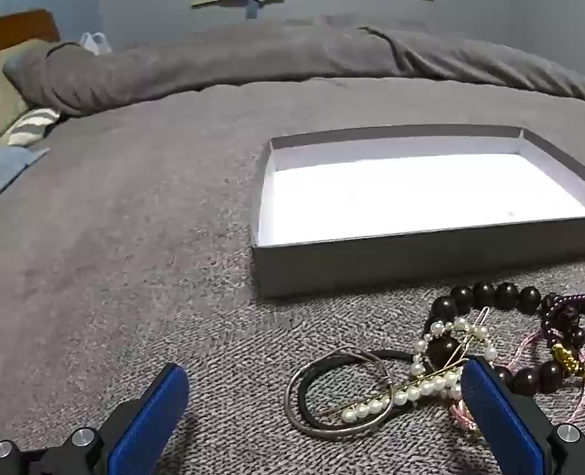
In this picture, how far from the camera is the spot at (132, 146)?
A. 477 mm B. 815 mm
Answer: A
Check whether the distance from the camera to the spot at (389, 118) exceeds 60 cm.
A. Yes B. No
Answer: B
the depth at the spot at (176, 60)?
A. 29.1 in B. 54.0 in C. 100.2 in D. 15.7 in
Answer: A
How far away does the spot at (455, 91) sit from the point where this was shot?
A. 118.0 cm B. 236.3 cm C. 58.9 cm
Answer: C
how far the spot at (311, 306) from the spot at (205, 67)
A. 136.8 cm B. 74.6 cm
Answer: B
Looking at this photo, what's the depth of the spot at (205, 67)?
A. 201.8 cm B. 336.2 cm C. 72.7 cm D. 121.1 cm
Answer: C
